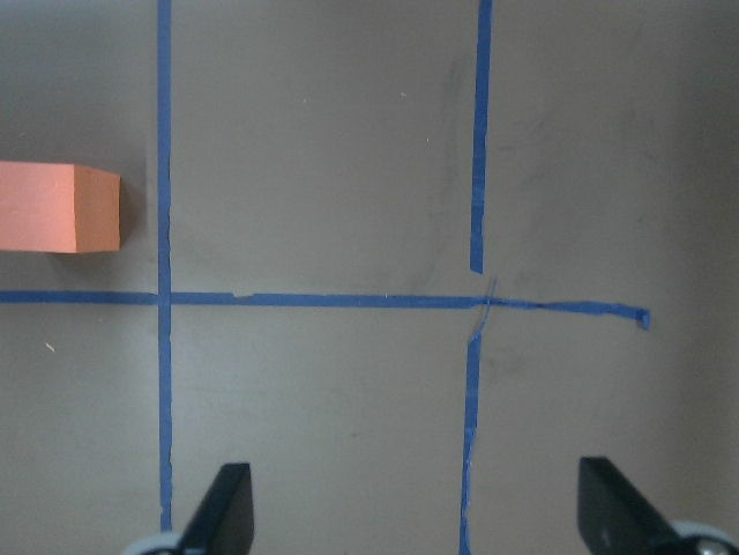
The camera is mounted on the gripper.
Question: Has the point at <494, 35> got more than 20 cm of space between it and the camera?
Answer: yep

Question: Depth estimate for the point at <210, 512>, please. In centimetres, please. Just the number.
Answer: 11.9

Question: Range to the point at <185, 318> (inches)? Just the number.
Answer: 16.5

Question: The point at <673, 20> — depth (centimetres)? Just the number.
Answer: 39.2

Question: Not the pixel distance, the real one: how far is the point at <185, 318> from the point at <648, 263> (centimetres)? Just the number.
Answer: 35.9

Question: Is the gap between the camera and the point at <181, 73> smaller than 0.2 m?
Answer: nope

